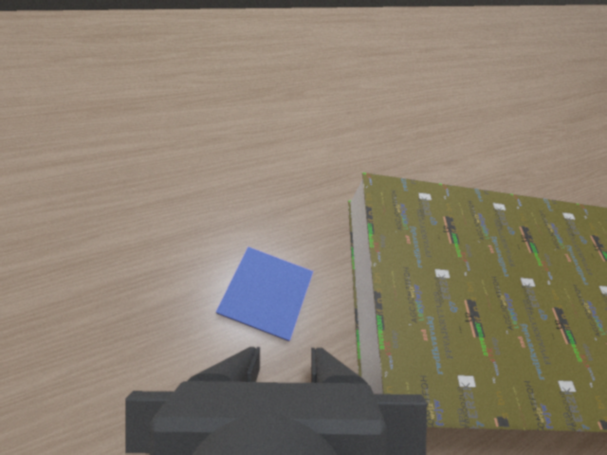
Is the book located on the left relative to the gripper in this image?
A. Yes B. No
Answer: B
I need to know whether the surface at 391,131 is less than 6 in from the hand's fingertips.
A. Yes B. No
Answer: B
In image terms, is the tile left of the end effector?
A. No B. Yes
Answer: B
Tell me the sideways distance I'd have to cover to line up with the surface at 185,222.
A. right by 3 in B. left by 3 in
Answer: B
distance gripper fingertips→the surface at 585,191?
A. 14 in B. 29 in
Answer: A
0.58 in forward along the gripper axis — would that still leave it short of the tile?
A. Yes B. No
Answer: A
